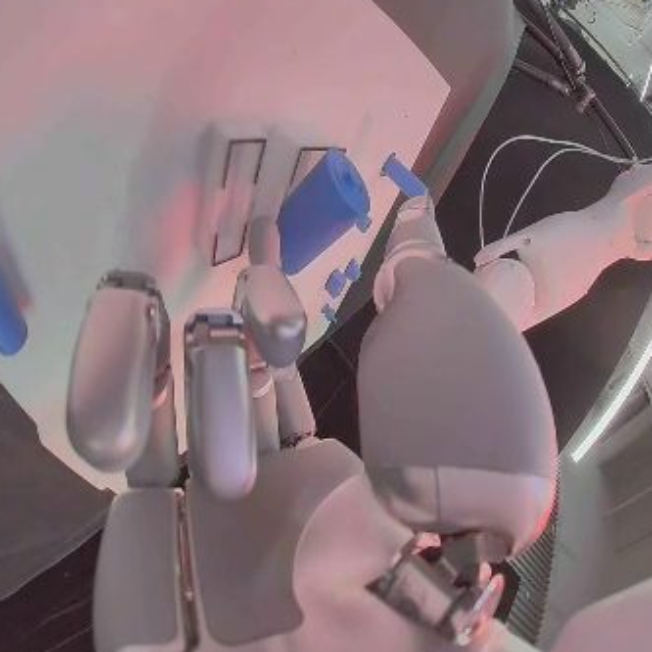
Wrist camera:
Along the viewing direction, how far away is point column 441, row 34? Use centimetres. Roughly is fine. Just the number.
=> 15
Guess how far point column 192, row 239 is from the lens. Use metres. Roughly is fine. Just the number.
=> 0.12
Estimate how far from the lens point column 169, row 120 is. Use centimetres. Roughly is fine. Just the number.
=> 7
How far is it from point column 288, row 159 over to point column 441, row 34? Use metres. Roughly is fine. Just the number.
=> 0.17
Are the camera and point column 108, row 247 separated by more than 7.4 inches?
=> Nope
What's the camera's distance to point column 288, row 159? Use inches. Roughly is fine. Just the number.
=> 5
